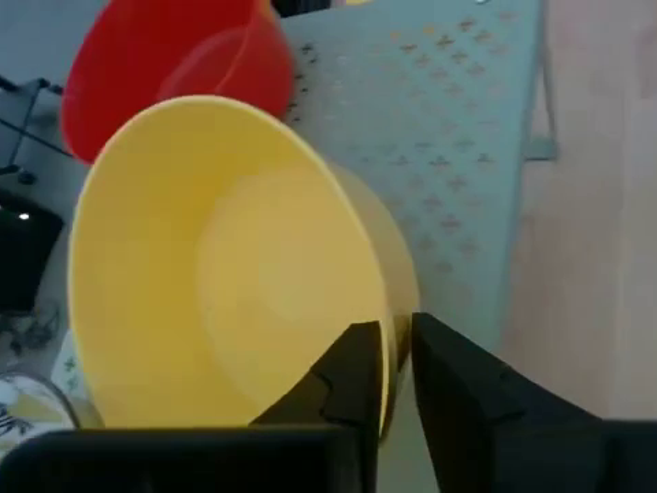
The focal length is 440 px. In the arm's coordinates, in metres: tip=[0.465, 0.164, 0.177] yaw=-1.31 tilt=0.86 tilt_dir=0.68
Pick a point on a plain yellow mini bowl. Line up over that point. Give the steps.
Plain yellow mini bowl: at (230, 260)
Where the gripper would land: (500, 396)
Gap right in the picture ≈ -0.063 m
Gap up in the picture ≈ 0.034 m
Picture right, in the arm's axes = (cos(yaw), sin(yaw)) = (cos(-1.31), sin(-1.31)) = (0.258, -0.966)
Picture up, in the arm's axes = (-sin(yaw), cos(yaw)) = (0.966, 0.258)
Move = gap right * picture right + gap up * picture up = -0.063 * (0.258, -0.966) + 0.034 * (0.966, 0.258) = (0.017, 0.070) m
New position = tip + move = (0.465, 0.164) + (0.017, 0.070) = (0.482, 0.234) m
Length of the move = sqrt(0.017^2 + 0.070^2) = 0.072 m
Already lined up (within 0.02 m)? 0.072 >= 0.02, so no
